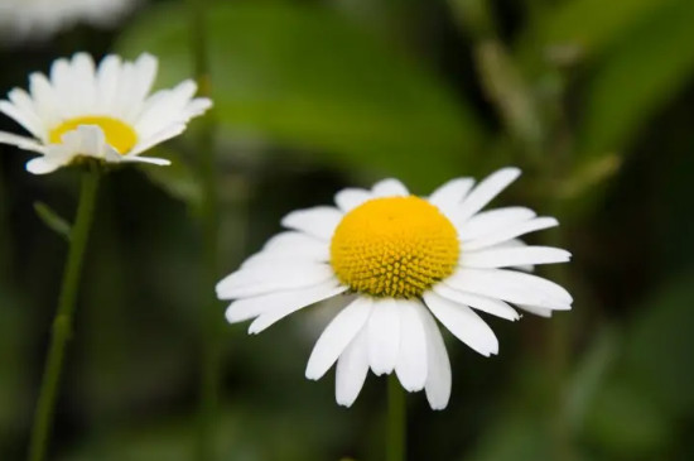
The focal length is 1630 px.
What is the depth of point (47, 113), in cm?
21.9
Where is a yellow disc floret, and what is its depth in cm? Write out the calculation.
Position in the image: (394, 248)
Endpoints: (331, 253), (457, 241)
Size in pixels = √((457 − 331)² + (253 − 241)²) = 127 px
True size ≈ 1.6 cm
Depth = focal length × true size / size in pixels = 1630 × 1.6 / 127 = 20.5 cm
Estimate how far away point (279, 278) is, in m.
0.212
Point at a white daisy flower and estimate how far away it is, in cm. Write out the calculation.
Position in the image: (399, 279)
Endpoints: (220, 297), (568, 257)
Size in pixels = √((568 − 220)² + (297 − 257)²) = 350 px
True size ≈ 4.4 cm
Depth = focal length × true size / size in pixels = 1630 × 4.4 / 350 = 20.5 cm
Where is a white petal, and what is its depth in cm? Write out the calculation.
Position in the image: (511, 287)
Endpoints: (446, 279), (572, 299)
Size in pixels = √((572 − 446)² + (299 − 279)²) = 128 px
True size ≈ 1.6 cm
Depth = focal length × true size / size in pixels = 1630 × 1.6 / 128 = 20.4 cm
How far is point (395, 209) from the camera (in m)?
0.213
